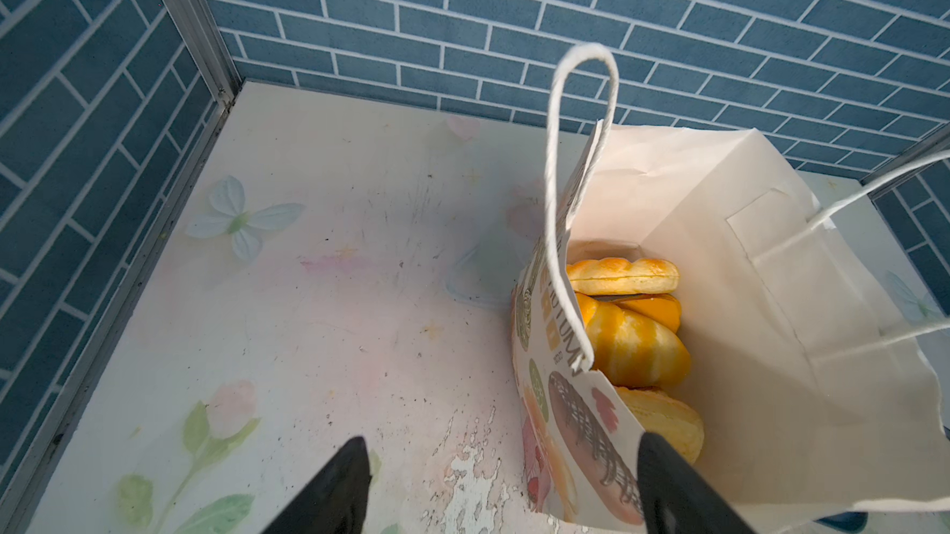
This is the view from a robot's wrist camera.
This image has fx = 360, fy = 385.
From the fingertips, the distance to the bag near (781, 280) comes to 210 mm.
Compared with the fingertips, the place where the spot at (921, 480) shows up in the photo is lower.
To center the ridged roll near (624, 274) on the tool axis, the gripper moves 97 mm right and 57 mm down.
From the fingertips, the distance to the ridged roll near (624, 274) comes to 206 mm.
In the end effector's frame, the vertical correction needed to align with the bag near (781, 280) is 29 mm down.
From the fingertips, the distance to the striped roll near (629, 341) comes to 176 mm.
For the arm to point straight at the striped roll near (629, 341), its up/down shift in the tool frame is 79 mm down.
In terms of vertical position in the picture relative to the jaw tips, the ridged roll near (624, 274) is further up.
